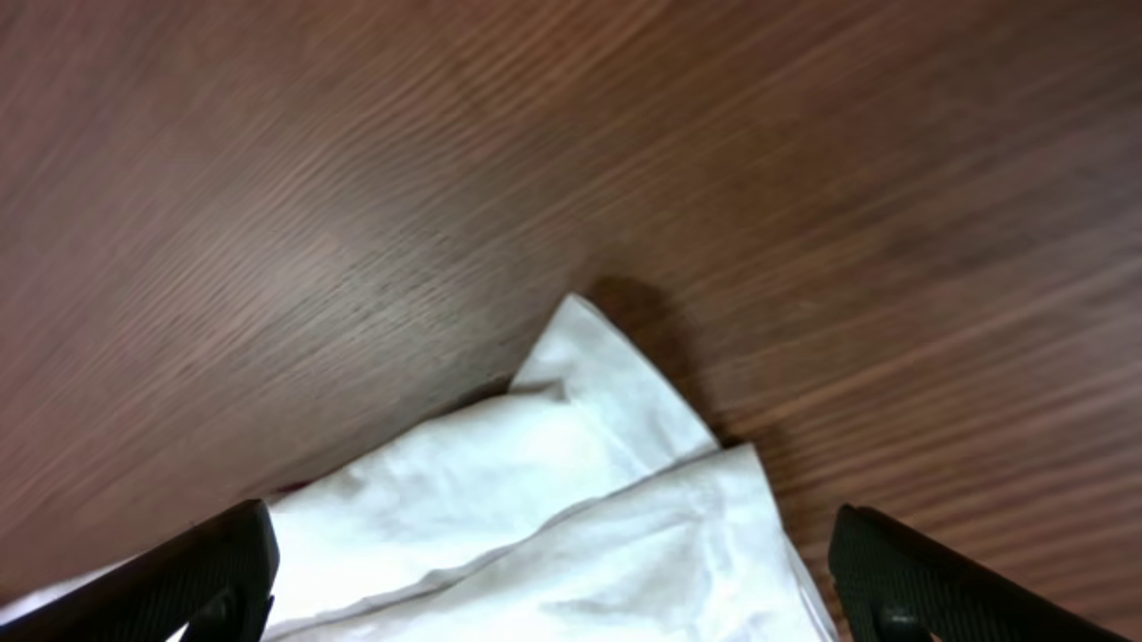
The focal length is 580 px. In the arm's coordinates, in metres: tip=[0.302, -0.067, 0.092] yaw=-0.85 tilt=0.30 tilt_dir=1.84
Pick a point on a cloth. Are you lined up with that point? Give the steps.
Cloth: at (554, 518)
Where the gripper would land: (652, 334)
Offset right in the image ≈ -0.030 m
Offset up in the image ≈ -0.068 m
Image right, in the arm's axes = (cos(yaw), sin(yaw)) = (cos(-0.85), sin(-0.85)) = (0.660, -0.751)
Image up, in the arm's axes = (-sin(yaw), cos(yaw)) = (0.751, 0.660)
Move = offset right × image right + offset up × image up = -0.030 × (0.660, -0.751) + (-0.068) × (0.751, 0.660) = (-0.071, -0.022) m
Target = tip + move = (0.302, -0.067) + (-0.071, -0.022) = (0.231, -0.089) m
Distance to move = √((-0.071)² + (-0.022)²) = 0.074 m
Lined up (within 0.02 m)? 0.074 ≥ 0.02, so no
